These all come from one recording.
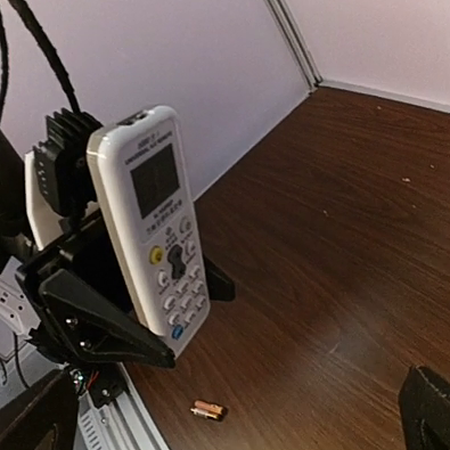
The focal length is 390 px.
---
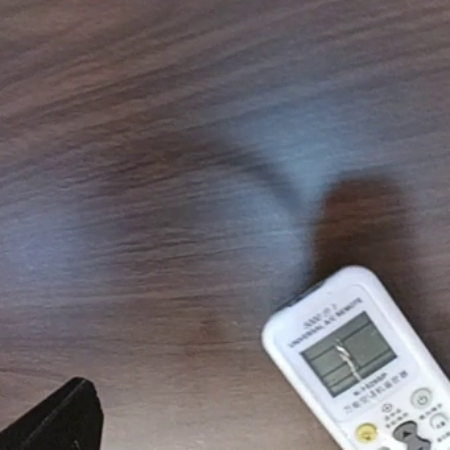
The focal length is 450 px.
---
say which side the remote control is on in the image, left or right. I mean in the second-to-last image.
left
